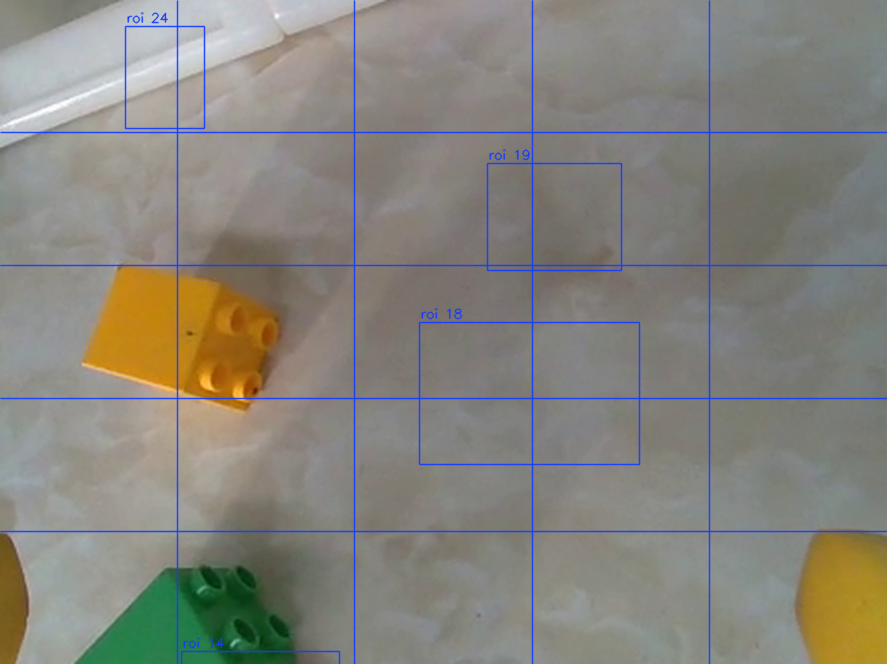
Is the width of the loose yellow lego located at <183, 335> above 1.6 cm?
yes
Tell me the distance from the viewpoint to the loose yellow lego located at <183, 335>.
about 22.1 cm
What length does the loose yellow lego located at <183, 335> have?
about 5.0 cm
